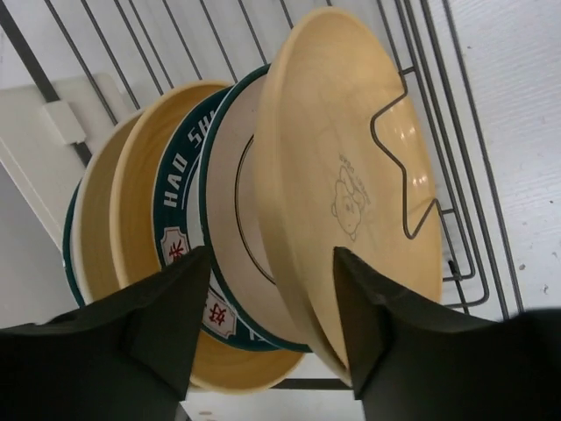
Tell me how far into the scene the patterned plate located at (188, 219) sits, measured from the camera. (in cm) Leave out the unit.
17.5
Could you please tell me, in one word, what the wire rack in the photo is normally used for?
Drying
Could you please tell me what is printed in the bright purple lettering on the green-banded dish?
The lettering on the green band is white, not purple, and part of it reads "HAO SH".
how far away is point (154, 162) from the camera in this shot
(in cm) Leave out the unit.
17.4
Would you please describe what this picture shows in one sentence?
A gripper with two dark fingers is positioned around the edge of a tan plate in a wire rack that holds several other dishes.
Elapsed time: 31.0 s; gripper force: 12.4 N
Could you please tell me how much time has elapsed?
31.0 s
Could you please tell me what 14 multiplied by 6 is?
It is 84.
How far back from the lens is point (128, 51)? (in cm) Leave out the unit.
31.5
which of point (290, 27) and point (171, 190) does the camera see from farther away
point (290, 27)
